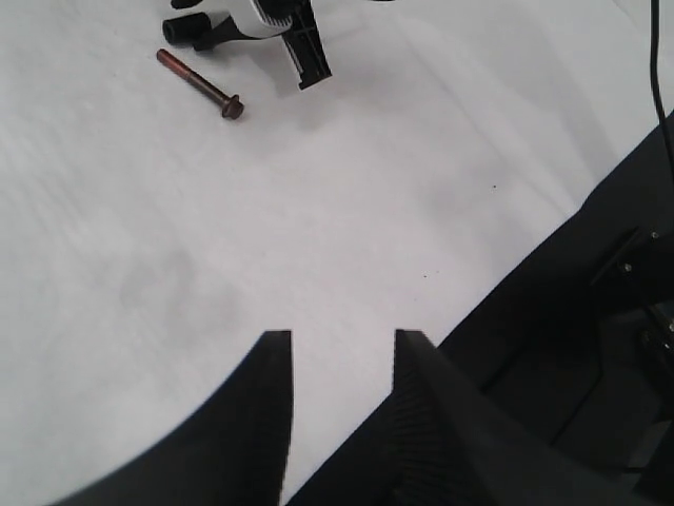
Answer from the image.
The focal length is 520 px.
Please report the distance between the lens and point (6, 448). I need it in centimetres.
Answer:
Around 27.8cm.
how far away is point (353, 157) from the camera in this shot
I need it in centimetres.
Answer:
Around 44.8cm.
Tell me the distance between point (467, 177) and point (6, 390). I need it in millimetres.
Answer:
Around 389mm.
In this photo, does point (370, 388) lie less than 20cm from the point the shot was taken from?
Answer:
Nope.
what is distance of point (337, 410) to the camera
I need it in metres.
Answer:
Around 0.357m.
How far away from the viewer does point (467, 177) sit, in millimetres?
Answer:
Around 490mm.
